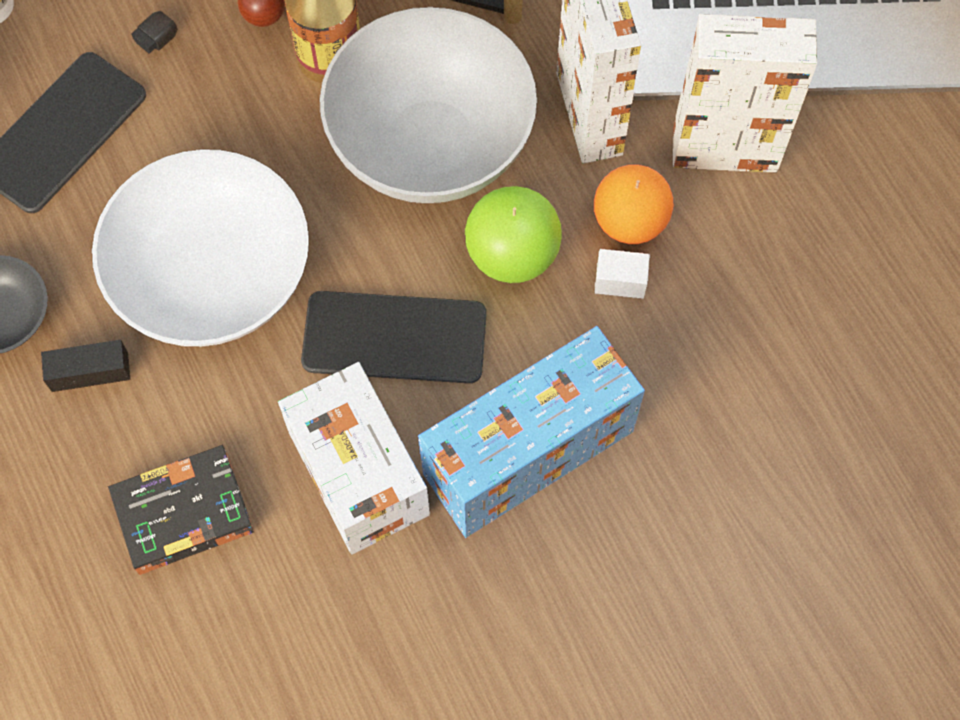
- how much farther the plug at x=155, y=32 is than pixel x=662, y=707: 0.20 meters.
- the block at x=85, y=365 distance from lens: 1.28 meters.
- sensor-to-phone at x=395, y=336 distance: 1.31 meters.
- distance camera to pixel x=634, y=42: 1.22 meters.
- straight-line distance the block at x=85, y=365 to the phone at x=395, y=336: 0.25 meters.
- the bowl at x=428, y=104 z-depth: 1.39 meters.
